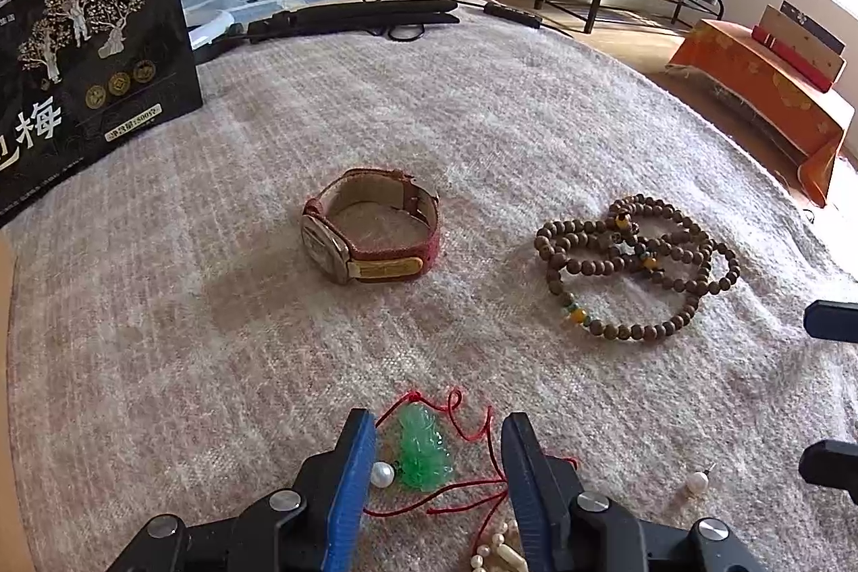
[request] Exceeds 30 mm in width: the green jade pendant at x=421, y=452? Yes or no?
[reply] No.
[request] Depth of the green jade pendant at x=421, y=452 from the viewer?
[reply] 131 mm.
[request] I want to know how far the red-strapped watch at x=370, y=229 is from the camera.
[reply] 184 mm.
